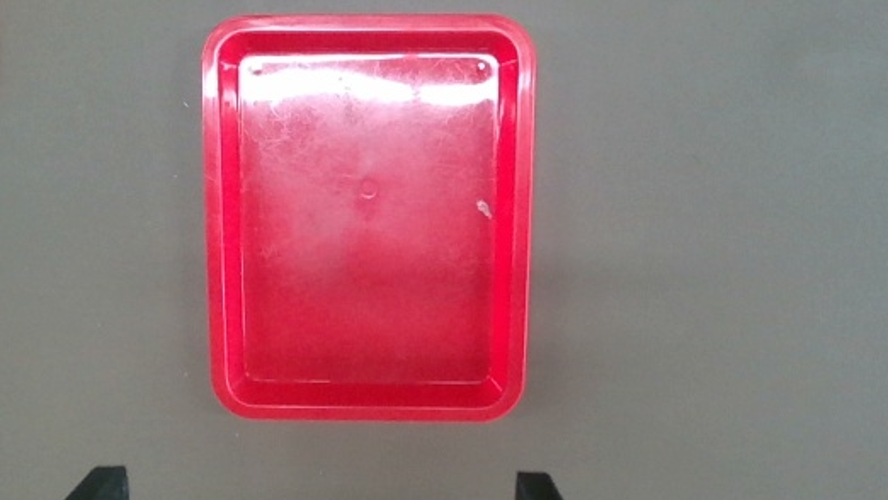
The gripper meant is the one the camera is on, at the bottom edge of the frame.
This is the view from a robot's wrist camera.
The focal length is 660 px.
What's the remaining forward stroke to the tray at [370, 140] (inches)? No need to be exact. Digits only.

16

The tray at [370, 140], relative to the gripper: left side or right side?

right

